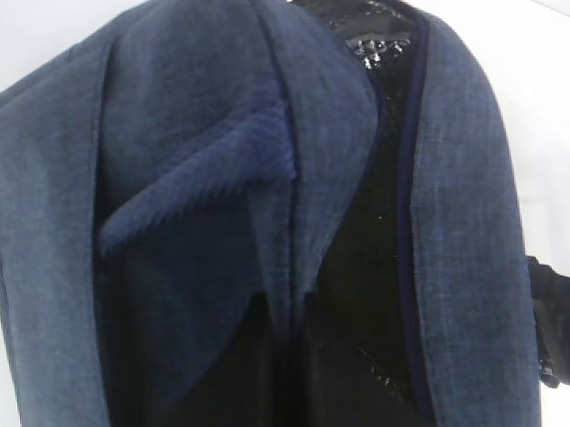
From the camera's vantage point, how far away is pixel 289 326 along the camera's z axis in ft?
0.318

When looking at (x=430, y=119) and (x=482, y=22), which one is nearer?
(x=430, y=119)

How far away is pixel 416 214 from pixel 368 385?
0.042m

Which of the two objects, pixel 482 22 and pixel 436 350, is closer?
pixel 436 350

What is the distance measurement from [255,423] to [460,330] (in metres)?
0.058

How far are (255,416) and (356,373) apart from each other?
0.067ft

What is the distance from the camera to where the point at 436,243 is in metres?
0.108

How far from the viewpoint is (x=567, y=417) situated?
0.430 m

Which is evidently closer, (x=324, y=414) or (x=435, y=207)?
(x=324, y=414)

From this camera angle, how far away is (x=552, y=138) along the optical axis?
1.556 ft

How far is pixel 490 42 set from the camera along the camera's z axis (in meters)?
0.450

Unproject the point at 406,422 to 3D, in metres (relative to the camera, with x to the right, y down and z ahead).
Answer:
(0.017, 0.029, 0.070)

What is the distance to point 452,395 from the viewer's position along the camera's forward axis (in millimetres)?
108

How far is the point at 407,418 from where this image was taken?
2.80 inches

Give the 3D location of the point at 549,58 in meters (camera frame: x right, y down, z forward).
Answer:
(0.260, -0.152, 0.490)

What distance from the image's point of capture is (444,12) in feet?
1.397

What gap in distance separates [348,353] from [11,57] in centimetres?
23.3
